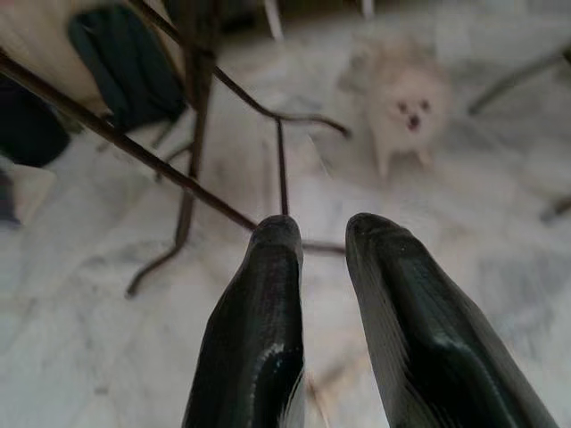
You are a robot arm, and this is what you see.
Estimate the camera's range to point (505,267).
30.9 in or so.
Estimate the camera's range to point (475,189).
35.5 in or so.
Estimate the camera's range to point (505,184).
35.1 in or so.
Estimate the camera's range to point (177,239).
30.2 in or so.
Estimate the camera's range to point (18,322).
38.4 in or so.
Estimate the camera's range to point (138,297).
36.7 in or so.
